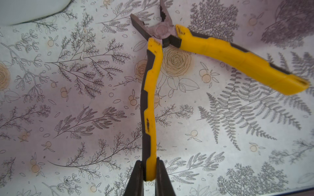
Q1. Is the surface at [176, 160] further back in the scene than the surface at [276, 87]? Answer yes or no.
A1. Yes.

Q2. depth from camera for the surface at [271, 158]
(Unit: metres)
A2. Relative to the camera, the surface at [271, 158] sits at a depth of 0.127 meters.

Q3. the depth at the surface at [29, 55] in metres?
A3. The surface at [29, 55] appears at a camera distance of 0.147 meters.

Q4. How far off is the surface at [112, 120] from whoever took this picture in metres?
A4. Seen from the camera, the surface at [112, 120] lies at a depth of 0.141 meters.

